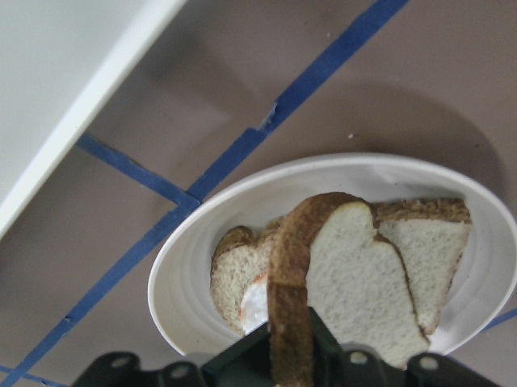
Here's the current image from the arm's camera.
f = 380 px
What lateral correction lines the TCP up with the round off-white plate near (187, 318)? Answer in a sentence.
The left/right displacement of the round off-white plate relative to the tool tip is 6 cm to the left.
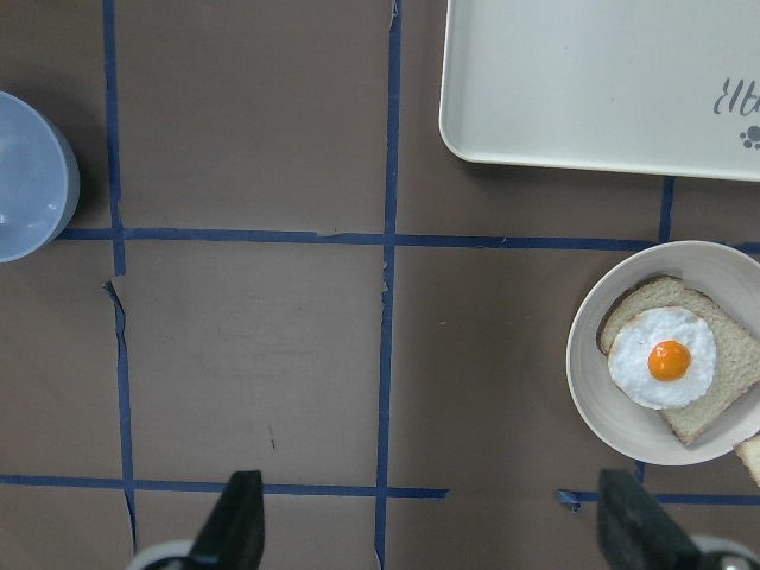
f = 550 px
What lateral correction lines the TCP up with the bread near (738, 371)? Answer in a sentence.
The left/right displacement of the bread near (738, 371) relative to the tool tip is 29 cm to the right.
